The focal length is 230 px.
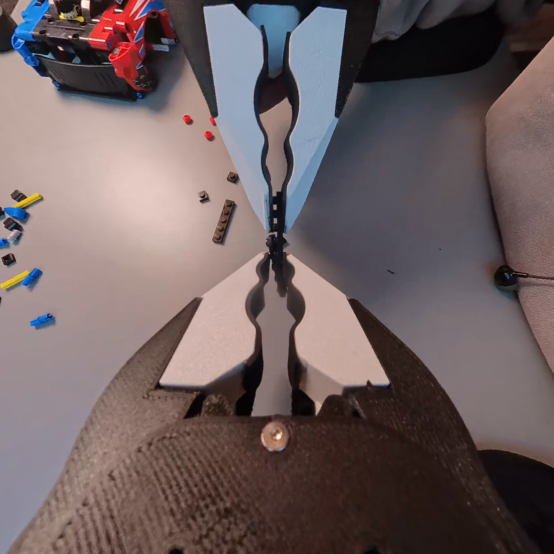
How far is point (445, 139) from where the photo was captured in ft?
0.713

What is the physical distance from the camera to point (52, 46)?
0.725 ft

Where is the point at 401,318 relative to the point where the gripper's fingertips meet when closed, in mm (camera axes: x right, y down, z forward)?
(94, 46, 23)

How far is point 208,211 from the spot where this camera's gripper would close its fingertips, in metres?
0.092

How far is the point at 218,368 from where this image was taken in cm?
6.8

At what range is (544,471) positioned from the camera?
137mm

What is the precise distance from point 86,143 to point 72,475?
0.962ft

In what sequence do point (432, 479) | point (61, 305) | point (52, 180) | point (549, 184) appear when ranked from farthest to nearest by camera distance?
point (52, 180)
point (61, 305)
point (549, 184)
point (432, 479)

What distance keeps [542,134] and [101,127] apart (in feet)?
1.227

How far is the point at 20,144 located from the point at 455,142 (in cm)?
42.4

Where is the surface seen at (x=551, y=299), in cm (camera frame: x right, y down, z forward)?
(18.0, 1.5, 15.3)

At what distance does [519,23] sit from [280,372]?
40.3cm

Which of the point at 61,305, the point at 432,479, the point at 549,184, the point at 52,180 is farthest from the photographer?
the point at 52,180

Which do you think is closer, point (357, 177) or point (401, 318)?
point (401, 318)

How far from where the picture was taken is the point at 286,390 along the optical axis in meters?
0.164

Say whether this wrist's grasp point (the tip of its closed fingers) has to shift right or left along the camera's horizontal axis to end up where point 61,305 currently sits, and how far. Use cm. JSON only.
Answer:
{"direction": "left", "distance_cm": 17.4}

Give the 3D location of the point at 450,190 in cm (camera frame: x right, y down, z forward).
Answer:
(15.1, -7.5, 20.3)

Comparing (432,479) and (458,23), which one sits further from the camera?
(458,23)

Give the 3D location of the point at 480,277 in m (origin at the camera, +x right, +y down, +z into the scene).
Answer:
(0.159, 0.001, 0.181)

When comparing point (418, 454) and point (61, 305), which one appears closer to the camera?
point (418, 454)

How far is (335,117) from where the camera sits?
0.384 feet

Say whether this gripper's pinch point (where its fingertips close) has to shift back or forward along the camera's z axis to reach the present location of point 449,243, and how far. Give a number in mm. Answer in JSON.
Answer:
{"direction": "forward", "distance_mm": 37}

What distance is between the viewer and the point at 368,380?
0.215 ft

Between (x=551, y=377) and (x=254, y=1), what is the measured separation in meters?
0.285

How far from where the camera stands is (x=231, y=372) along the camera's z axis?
0.067 meters

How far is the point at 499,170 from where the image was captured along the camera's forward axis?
189mm

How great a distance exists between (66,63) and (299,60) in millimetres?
254
